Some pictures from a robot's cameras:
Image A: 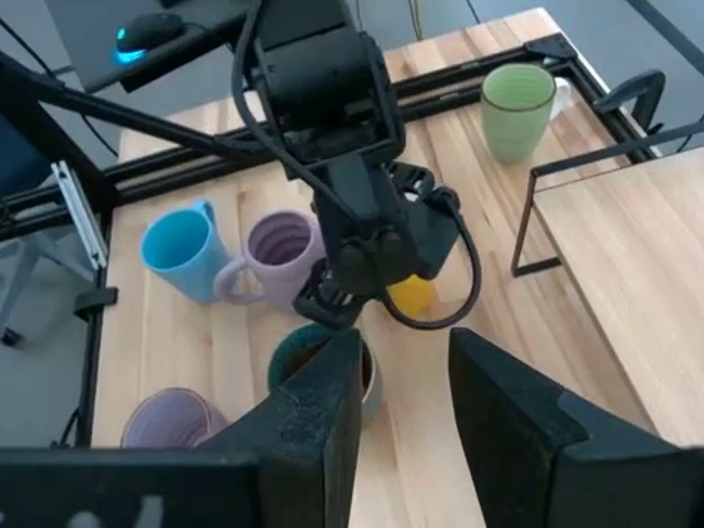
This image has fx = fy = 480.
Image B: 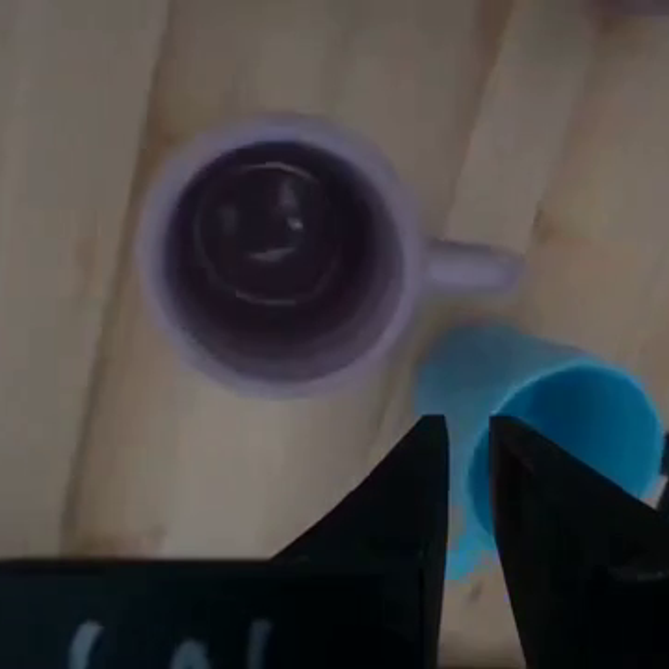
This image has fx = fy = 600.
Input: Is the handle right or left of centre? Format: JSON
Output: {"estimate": "right"}
